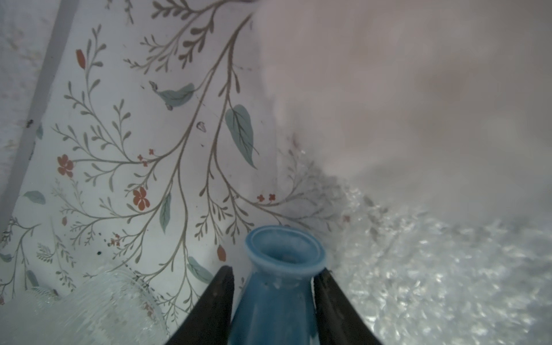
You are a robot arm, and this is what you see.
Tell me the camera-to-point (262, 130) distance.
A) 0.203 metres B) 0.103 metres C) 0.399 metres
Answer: B)
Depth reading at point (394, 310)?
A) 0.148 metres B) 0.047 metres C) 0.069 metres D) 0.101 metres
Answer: D)
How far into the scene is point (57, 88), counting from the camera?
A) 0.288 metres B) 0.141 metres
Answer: B)
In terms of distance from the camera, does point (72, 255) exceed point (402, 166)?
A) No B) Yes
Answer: B)
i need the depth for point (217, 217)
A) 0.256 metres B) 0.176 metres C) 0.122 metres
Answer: C)
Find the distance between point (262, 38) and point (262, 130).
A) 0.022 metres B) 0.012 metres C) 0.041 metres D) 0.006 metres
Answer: C)
